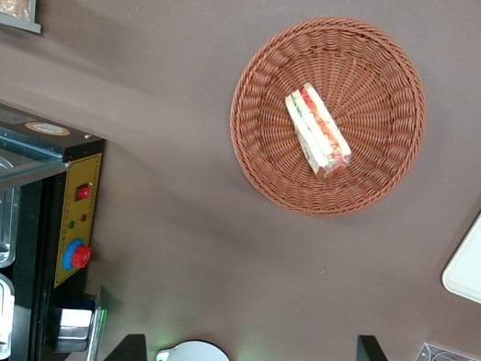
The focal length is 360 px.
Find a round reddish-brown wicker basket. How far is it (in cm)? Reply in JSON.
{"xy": [261, 148], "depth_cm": 59.7}
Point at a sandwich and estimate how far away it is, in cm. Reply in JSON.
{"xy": [317, 132], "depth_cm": 50.2}
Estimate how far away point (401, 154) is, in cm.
56.2
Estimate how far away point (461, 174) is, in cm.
60.8
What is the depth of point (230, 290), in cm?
71.7
